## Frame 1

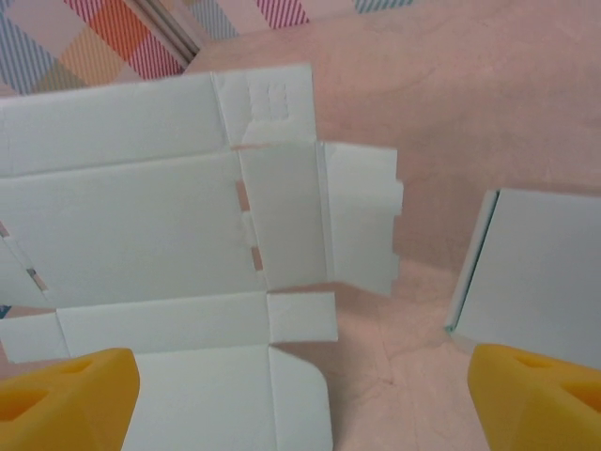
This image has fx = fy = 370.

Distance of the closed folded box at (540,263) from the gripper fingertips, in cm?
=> 18.3 cm.
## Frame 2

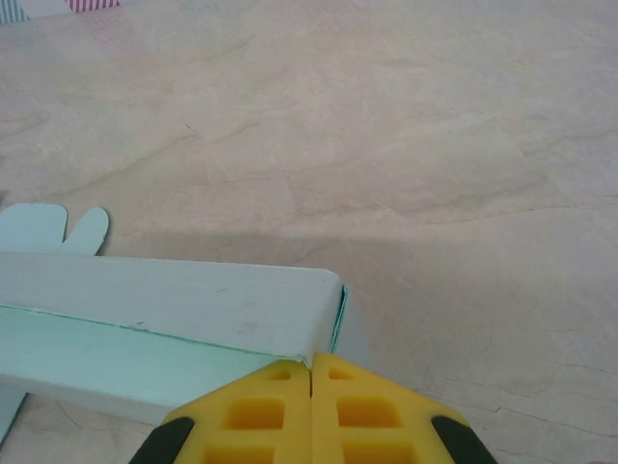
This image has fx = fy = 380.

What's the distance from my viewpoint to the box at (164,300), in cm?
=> 11.7 cm.
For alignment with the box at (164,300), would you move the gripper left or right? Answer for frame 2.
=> Left.
